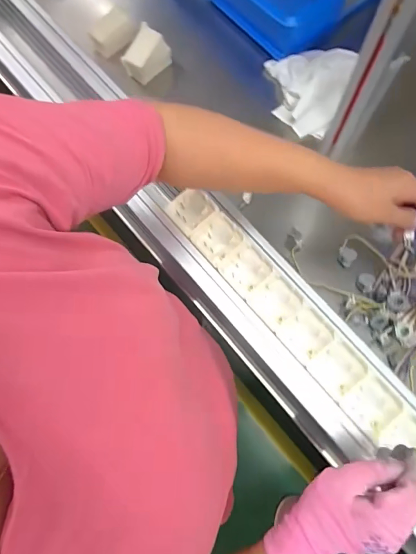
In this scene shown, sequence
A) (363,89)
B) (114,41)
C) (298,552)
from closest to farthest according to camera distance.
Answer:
(298,552)
(363,89)
(114,41)

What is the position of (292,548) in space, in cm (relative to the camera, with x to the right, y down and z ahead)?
(7.4, 23.8, 34.6)

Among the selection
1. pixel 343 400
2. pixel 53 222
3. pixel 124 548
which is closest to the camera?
pixel 124 548

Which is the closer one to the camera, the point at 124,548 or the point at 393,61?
the point at 124,548

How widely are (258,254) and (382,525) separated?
11.42 inches

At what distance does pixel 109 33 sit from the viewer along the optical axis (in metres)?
0.71

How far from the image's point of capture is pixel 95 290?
0.27 m

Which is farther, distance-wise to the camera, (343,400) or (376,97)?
(376,97)

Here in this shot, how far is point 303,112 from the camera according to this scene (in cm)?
67.0

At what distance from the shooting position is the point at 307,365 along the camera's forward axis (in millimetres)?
447

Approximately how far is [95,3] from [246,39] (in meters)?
0.35

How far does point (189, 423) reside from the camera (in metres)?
0.33

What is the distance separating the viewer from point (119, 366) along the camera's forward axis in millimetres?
282

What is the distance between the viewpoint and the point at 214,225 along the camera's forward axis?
0.49m

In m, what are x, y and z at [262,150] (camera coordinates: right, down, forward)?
(0.053, -0.123, 0.384)

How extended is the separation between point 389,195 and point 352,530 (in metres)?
0.29

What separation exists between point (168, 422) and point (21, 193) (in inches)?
7.71

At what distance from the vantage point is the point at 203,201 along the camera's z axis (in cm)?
49.6

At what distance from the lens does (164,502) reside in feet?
0.89

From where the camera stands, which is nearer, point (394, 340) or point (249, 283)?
point (249, 283)

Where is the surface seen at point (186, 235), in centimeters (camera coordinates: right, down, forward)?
(-2.8, -5.3, 50.8)

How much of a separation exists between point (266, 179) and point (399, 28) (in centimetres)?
26.2

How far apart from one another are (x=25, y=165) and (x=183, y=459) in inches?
9.44
